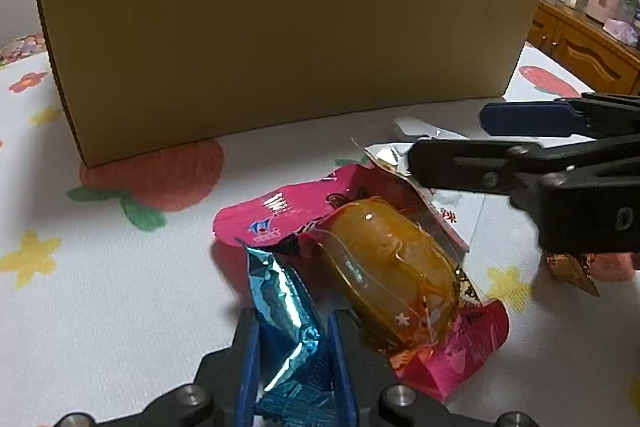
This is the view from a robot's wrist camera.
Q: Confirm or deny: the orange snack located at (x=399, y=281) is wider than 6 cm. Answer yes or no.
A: No
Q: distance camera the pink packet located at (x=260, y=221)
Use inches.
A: Somewhere near 5.6 in.
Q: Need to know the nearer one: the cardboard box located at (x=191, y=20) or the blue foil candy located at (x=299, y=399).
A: The blue foil candy sits closer.
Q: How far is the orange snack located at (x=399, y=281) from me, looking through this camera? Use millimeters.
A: Estimated at 107 mm.
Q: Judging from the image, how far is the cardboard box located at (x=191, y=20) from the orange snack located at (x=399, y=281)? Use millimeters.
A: The distance is about 131 mm.
